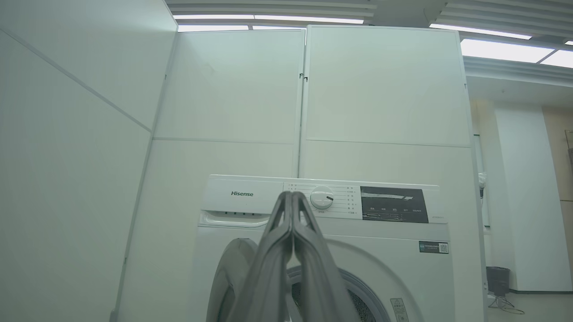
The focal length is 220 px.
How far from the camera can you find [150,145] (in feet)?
3.987

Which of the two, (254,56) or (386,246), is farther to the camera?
(254,56)

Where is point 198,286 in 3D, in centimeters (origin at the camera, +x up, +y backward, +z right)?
(-26.1, -48.0, -19.5)

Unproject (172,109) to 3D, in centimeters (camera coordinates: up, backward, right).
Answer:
(33.7, -123.1, -64.6)

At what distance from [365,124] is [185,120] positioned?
38.25 inches

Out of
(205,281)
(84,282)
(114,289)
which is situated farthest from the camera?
(114,289)

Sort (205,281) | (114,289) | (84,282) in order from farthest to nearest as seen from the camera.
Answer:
(114,289)
(84,282)
(205,281)

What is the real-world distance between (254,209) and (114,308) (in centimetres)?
116.7

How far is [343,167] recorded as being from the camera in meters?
1.087

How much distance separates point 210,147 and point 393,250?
1.000 metres

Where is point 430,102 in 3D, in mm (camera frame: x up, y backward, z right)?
(346, -1124, 744)

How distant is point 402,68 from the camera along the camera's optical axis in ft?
3.784

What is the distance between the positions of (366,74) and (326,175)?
59.5 cm

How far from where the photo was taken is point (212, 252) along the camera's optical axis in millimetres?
498

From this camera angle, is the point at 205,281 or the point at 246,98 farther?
the point at 246,98

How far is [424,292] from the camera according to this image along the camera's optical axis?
0.465 metres

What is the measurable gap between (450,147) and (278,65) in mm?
994

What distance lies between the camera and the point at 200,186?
1.154 metres

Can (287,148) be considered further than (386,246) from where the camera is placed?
Yes

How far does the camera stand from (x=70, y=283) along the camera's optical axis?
2.767 ft

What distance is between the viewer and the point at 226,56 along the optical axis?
1.267m

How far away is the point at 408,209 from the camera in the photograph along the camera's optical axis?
51.0 centimetres

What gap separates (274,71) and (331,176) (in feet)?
2.188
